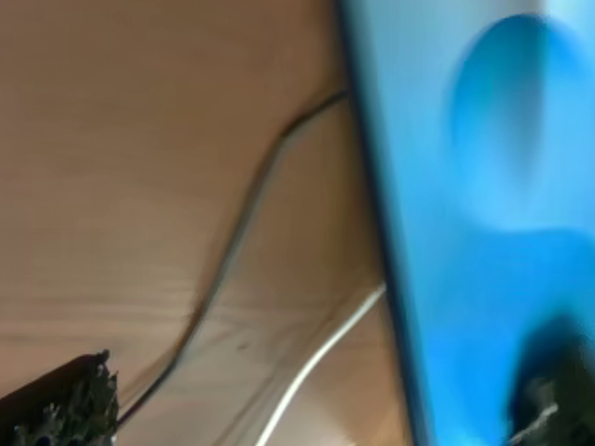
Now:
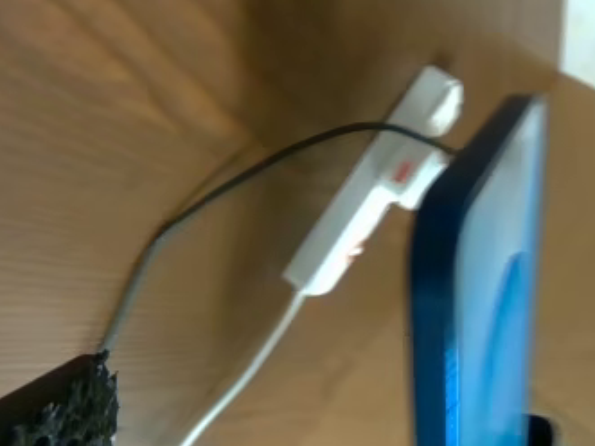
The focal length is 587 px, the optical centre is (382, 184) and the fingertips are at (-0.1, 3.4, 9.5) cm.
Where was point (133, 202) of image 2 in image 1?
[262, 89]
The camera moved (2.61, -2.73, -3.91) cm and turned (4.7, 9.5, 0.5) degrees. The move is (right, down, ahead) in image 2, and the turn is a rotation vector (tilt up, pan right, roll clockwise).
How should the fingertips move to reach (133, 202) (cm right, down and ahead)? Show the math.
Match in image 1: (262, 89)
Lens distortion: small
With the camera's turn undone = (262, 89) rotated by (-4.7, -9.5, -0.5) degrees = (157, 136)
Parallax in y = 136 - 202 = -66 px
Pixels from centre = 136 - 184 = -48 px
Depth = (focal length · move down - pixels from centre · move ahead) / parallax = (587 · (-2.73) - (-48) · (-3.91)) / (-66) = (-1602.51 - 187.68) / (-66) = -1790.19 / (-66) = 27.1 cm
Right of the camera = (x - centre x) · depth / focal length = (133 - 382) · 27.1 / 587 = -11.5 cm
Down from the camera = (y - centre y) · depth / focal length = (202 - 184) · 27.1 / 587 = 0.8 cm
From the fingertips = (right, down, depth) - fingertips = (-11.5, 0.8, 27.1) - (-0.1, 3.4, 9.5) = (-11.4, -2.6, 17.6) cm
If I closed now, would that point be between the fingertips? no
